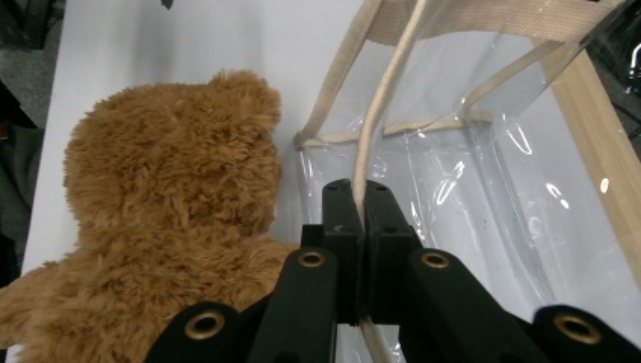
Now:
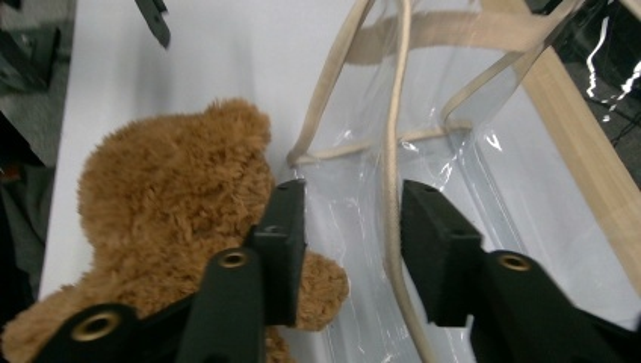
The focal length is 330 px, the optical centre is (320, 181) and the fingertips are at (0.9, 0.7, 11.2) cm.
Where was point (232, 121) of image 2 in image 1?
[239, 96]
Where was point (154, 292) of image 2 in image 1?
[144, 283]
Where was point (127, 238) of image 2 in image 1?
[117, 219]
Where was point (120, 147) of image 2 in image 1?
[112, 116]
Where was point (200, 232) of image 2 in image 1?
[198, 217]
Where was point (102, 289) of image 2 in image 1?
[85, 274]
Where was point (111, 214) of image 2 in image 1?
[99, 190]
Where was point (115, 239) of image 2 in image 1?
[103, 219]
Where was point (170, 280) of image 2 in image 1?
[162, 270]
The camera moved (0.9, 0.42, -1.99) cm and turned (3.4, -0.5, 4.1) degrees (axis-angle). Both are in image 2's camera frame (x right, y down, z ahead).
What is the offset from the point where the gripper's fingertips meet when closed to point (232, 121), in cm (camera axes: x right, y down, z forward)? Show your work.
In image 1: (239, 96)
Lens distortion: small
Corrected for the turn = (239, 96) rotated by (-3.4, 0.5, -4.1) degrees = (238, 123)
Disparity in x = 238 - 232 = 6 px, too small to triangulate
Depth by eye ≈ 22.4 cm
Right of the camera = (x - centre x) × depth / focal length = (232 - 320) × 22.4 / 330 = -6.0 cm
Down from the camera = (y - centre y) × depth / focal length = (121 - 181) × 22.4 / 330 = -4.1 cm
From the fingertips = (right, down, depth) - fingertips = (-6.0, -4.1, 22.4) - (0.9, 0.7, 11.2) = (-6.9, -4.8, 11.2) cm
Between the fingers? no
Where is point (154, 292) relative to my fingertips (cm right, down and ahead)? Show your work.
In image 1: (144, 283)
Lens distortion: small
Corrected for the turn = (144, 283) rotated by (-3.4, 0.5, -4.1) degrees = (152, 317)
Disparity in y = 317 - 292 = 25 px
Pixels from centre = 317 - 181 = 136 px
Depth = (focal length × move down - pixels from centre × move ahead) / disparity = (330 × 0.42 - 136 × (-1.99)) / 25 = (138.6 - (-270.64)) / 25 = 409.24 / 25 = 16.4 cm
Right of the camera = (x - centre x) × depth / focal length = (154 - 320) × 16.4 / 330 = -8.2 cm
Down from the camera = (y - centre y) × depth / focal length = (292 - 181) × 16.4 / 330 = 5.5 cm
From the fingertips = (right, down, depth) - fingertips = (-8.2, 5.5, 16.4) - (0.9, 0.7, 11.2) = (-9.1, 4.8, 5.2) cm
Between the fingers? no
